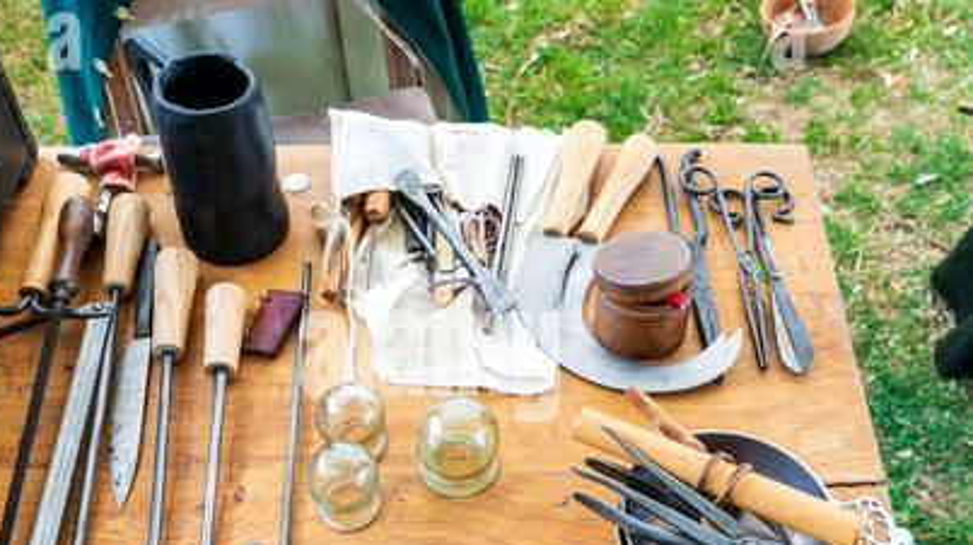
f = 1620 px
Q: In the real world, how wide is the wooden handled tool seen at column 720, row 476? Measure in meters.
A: 0.03 m
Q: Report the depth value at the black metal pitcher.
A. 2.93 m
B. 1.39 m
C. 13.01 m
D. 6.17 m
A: B.
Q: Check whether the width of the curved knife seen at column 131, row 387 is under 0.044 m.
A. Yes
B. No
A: A.
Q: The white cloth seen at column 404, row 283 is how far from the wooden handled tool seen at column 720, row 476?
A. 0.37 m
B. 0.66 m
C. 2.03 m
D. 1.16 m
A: A.
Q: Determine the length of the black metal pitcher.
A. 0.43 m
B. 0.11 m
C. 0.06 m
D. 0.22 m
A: D.
